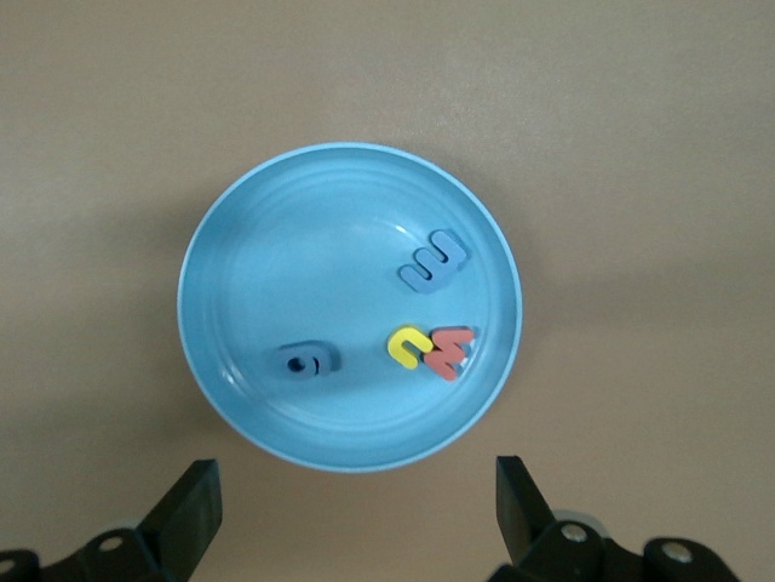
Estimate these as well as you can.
To line the gripper up with the red letter at (448,352) in its own frame, it must move 9 millimeters up.
To line the gripper up with the yellow letter at (399,343) in its own frame, it must move 14 millimeters up.
Measured against the claw, the red letter at (448,352) lies right.
To line the gripper up with the yellow letter at (399,343), it needs to move 17 millimeters to the right.
The camera sees the yellow letter at (399,343) at a depth of 288 millimeters.
